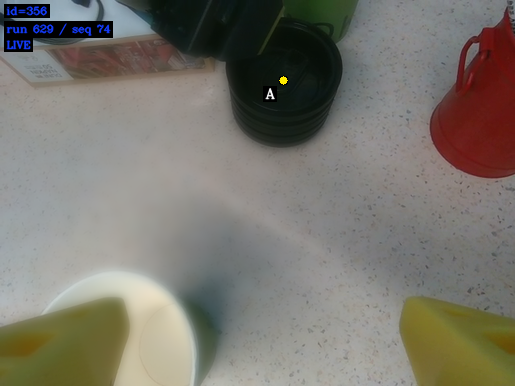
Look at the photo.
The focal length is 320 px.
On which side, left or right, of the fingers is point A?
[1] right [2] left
[1]
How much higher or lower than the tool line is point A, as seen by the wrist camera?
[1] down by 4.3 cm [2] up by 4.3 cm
[2]
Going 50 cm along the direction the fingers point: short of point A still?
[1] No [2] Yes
[1]
